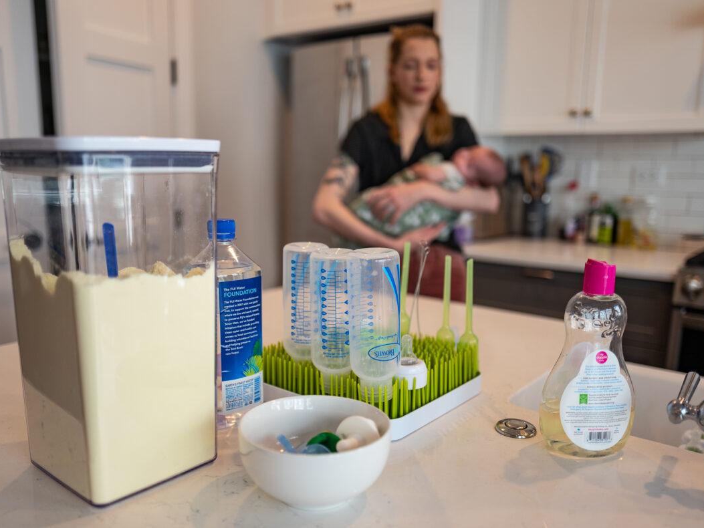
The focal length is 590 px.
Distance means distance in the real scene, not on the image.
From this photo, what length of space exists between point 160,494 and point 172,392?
120 mm

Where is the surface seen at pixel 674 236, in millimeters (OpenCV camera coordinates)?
(1499, -126, 2776)

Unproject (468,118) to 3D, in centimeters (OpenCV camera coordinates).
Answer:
(54, -68, 274)

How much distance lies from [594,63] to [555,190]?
71 centimetres

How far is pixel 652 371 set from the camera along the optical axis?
3.75 feet

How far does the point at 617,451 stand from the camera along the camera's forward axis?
2.68 feet

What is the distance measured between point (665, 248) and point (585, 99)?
32.0 inches

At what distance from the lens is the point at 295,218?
9.99ft

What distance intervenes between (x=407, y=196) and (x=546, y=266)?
0.70 metres

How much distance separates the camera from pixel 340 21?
2.78 metres

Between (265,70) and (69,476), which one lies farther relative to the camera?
(265,70)

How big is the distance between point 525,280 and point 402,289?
166 centimetres

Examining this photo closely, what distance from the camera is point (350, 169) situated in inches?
90.1

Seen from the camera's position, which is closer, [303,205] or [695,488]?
[695,488]

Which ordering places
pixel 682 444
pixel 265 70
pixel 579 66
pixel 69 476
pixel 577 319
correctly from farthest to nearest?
pixel 265 70 > pixel 579 66 > pixel 682 444 > pixel 577 319 > pixel 69 476

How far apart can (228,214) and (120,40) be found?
979mm

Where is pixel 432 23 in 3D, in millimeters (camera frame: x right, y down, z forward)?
(355, -1071, 2614)

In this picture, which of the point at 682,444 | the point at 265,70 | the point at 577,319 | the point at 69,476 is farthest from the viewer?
the point at 265,70

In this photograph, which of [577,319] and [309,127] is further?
[309,127]

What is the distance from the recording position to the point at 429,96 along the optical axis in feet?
7.49

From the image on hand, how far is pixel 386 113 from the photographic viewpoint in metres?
2.32

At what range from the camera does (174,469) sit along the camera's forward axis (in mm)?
709

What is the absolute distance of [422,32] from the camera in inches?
86.0
